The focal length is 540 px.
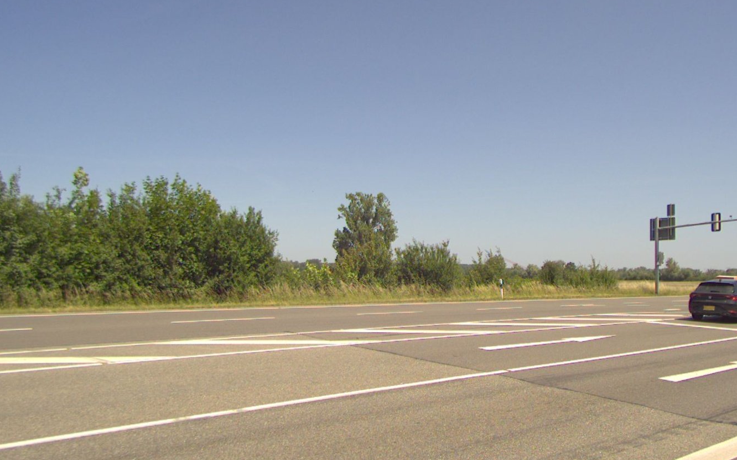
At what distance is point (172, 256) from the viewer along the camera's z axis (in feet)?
70.6

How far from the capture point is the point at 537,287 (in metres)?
34.5

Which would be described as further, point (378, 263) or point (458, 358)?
point (378, 263)

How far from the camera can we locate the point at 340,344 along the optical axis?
10.2 meters

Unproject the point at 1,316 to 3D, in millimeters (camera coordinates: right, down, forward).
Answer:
(-9081, 2077, 13630)

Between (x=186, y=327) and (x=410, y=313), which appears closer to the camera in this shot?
(x=186, y=327)

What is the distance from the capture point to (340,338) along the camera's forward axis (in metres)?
10.9

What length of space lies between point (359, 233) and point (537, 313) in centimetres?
1500

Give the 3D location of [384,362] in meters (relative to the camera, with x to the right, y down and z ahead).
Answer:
(0.26, 2.03, 8.51)

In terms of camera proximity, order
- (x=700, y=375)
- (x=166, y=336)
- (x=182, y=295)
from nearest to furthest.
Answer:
(x=700, y=375), (x=166, y=336), (x=182, y=295)

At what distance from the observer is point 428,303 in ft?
70.5

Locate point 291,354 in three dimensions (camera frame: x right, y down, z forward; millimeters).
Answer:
(-1262, 1961, 8837)

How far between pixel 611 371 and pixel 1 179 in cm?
1939

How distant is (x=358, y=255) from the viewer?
3124 centimetres

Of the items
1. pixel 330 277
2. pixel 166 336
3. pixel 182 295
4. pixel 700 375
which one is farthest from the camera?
pixel 330 277

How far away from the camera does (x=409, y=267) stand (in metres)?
31.0

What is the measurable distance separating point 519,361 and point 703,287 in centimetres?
1251

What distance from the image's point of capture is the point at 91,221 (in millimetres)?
20643

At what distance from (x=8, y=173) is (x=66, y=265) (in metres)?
3.64

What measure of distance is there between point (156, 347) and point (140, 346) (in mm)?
335

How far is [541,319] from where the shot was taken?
51.7ft

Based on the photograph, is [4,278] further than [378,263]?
No

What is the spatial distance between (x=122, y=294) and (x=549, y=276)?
29630 mm
